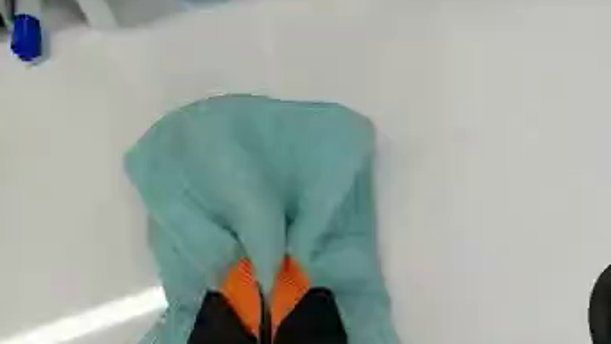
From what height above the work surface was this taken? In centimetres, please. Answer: approx. 24.5 cm
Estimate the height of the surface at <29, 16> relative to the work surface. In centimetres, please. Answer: approx. 1.5 cm
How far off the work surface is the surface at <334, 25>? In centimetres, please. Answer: approx. 0.0 cm
